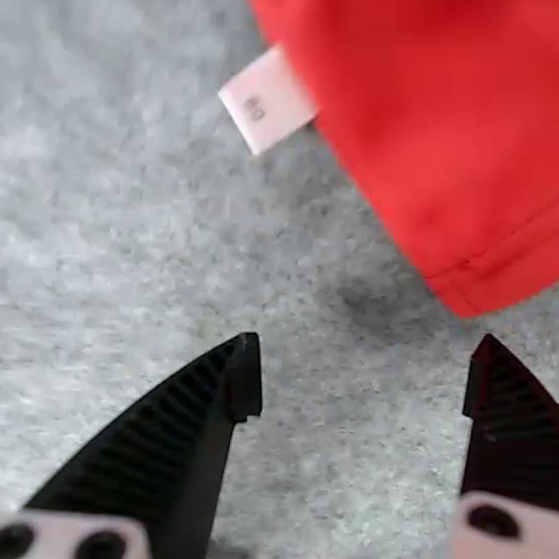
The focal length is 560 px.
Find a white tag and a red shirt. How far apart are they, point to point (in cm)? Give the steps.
White tag: pixel (267, 103), depth ≈ 12.3 cm
Red shirt: pixel (504, 109), depth ≈ 12.5 cm
Gap in the image plane ≈ 5.3 cm
Depth gap = 12.5 - 12.3 = 0.2 cm
Distance = sqrt(gap in the image plane^2 + depth gap^2) = sqrt(5.3^2 + 0.2^2) = 5.3 cm
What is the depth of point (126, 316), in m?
0.158
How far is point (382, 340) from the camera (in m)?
0.161
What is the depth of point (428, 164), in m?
0.132
